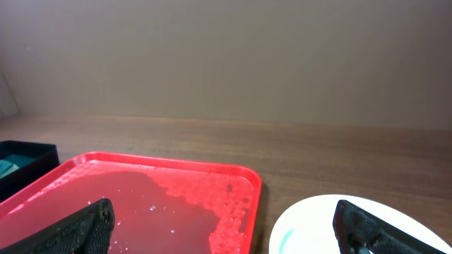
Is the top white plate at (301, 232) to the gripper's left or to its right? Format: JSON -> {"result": "right"}
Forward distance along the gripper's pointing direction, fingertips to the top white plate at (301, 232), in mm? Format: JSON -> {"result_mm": 137}
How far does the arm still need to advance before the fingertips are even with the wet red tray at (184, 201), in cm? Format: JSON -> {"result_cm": 20.8}
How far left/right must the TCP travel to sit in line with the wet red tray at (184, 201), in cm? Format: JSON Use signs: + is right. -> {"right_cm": -6.3}
